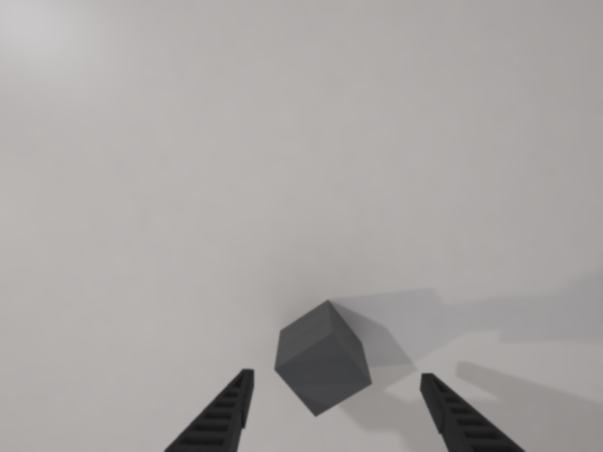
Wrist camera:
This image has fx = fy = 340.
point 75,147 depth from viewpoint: 6in
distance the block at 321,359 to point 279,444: 4in
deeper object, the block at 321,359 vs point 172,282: point 172,282
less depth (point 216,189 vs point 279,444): point 216,189
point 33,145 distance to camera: 6in
